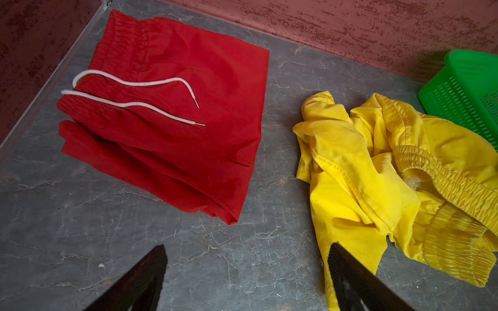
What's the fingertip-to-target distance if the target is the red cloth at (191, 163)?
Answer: 17.2 cm
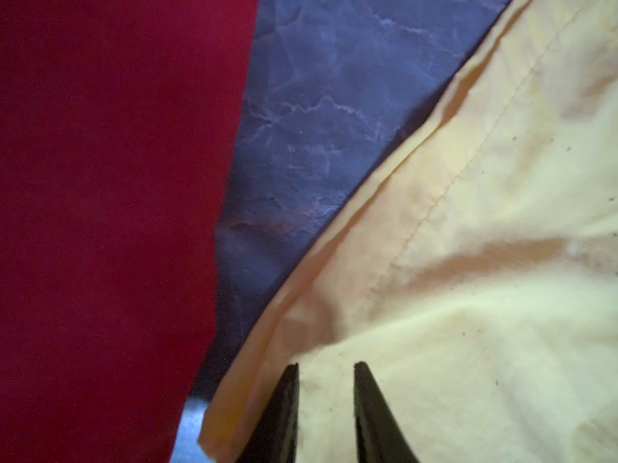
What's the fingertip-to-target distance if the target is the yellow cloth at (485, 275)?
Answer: 8.4 cm
